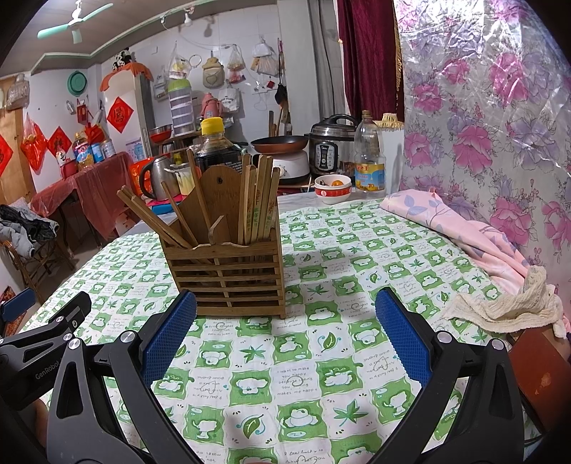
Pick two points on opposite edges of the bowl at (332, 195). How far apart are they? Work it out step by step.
True size ≈ 11.1 cm
Opposite edges: (314, 189), (350, 189)
Size in pixels = 350 - 314 = 36 px
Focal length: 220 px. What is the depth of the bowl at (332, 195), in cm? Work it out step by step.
Depth = focal length · true size / size in pixels = 220 · 11.1 / 36 = 67.8 cm
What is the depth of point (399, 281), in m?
0.305
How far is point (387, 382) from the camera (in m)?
0.164
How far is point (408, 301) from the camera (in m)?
0.263
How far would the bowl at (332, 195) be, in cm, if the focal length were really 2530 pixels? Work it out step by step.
Depth = focal length · true size / size in pixels = 2530 · 11.1 / 36 = 780.1 cm
